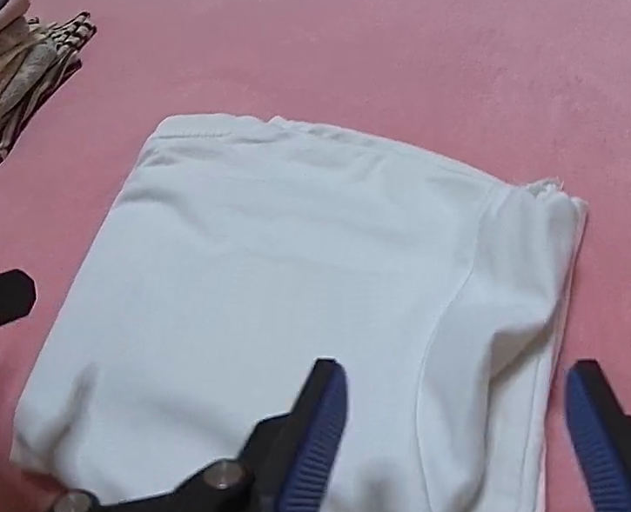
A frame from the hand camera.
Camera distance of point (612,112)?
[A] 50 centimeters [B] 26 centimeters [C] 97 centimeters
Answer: [B]
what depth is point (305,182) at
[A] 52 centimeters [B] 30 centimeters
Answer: [B]
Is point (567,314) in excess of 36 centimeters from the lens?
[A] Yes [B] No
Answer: [B]
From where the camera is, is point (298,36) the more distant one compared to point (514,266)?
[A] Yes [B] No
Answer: [A]
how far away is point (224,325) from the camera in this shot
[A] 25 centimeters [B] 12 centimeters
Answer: [A]
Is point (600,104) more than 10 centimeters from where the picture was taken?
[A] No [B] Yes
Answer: [B]
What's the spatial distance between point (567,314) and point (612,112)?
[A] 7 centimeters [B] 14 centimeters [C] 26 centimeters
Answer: [B]
